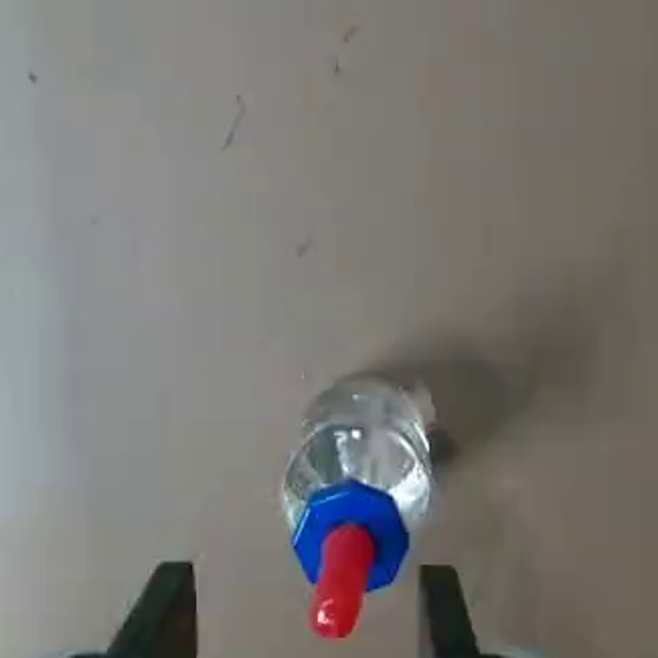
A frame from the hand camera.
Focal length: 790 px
To get my fingers lined up with the dropper bottle seen at <355, 484>, which way and how far do I move sideways (meters)? Roughly is fine.

0.01 m right.

